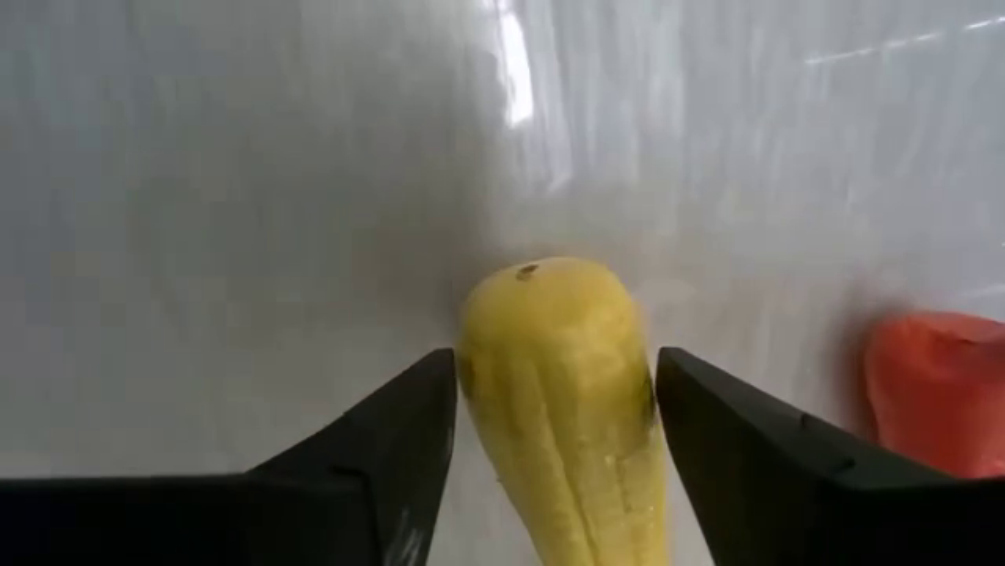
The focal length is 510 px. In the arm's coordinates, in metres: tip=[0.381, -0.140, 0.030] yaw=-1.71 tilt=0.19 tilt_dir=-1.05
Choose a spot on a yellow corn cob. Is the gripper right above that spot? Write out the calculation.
Yellow corn cob: pixel (553, 368)
Where the gripper would land: (557, 374)
Gap right in the image: about -0.004 m
Gap up in the image: about 0.008 m
Image right, in the arm's axes = (cos(yaw), sin(yaw)) = (cos(-1.71), sin(-1.71)) = (-0.139, -0.990)
Image up, in the arm's axes = (-sin(yaw), cos(yaw)) = (0.990, -0.139)
Move = gap right * image right + gap up * image up = -0.004 * (-0.139, -0.990) + 0.008 * (0.990, -0.139) = (0.008, 0.003) m
New position = tip + move = (0.381, -0.140) + (0.008, 0.003) = (0.389, -0.137) m
Length of the move = sqrt(0.008^2 + 0.003^2) = 0.009 m
Lined up (within 0.02 m)? 0.009 < 0.02, so yes
